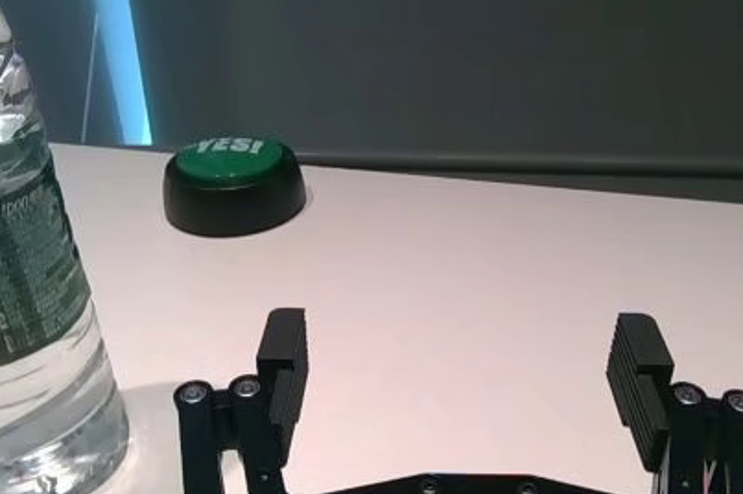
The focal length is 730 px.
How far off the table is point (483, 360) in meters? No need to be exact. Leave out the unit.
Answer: 0.00
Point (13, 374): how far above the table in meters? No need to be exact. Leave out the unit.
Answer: 0.06
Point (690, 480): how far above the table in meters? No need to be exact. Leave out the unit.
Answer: 0.12
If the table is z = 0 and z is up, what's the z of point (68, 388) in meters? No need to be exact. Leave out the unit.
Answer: 0.04
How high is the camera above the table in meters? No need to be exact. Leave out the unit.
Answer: 0.21
